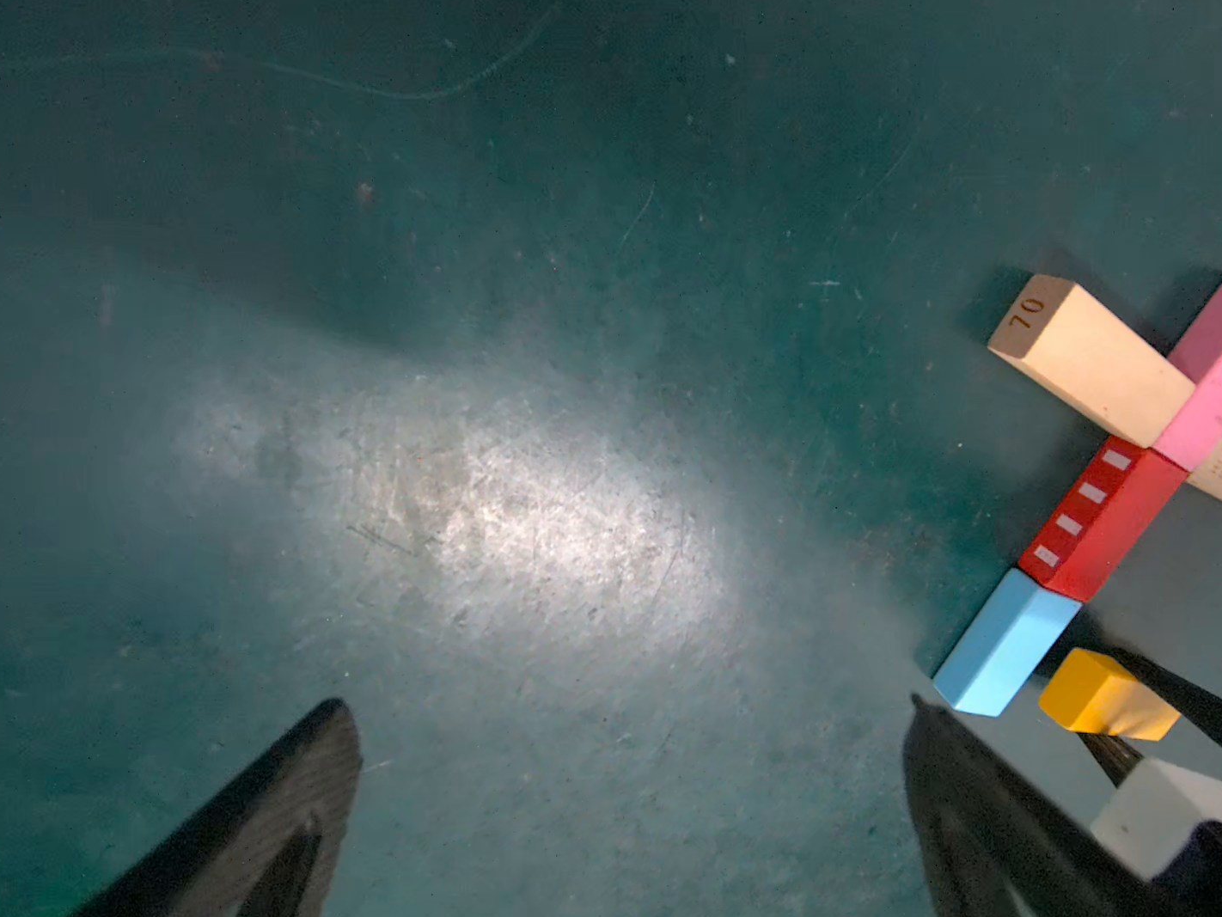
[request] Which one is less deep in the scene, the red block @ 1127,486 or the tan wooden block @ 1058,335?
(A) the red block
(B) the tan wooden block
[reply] B
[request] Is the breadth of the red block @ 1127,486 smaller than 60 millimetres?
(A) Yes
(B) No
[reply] A
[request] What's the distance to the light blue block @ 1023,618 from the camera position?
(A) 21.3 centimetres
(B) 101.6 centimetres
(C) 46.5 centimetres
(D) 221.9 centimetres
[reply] A
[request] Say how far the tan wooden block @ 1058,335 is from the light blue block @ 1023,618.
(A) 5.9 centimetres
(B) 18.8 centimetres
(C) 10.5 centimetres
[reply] C
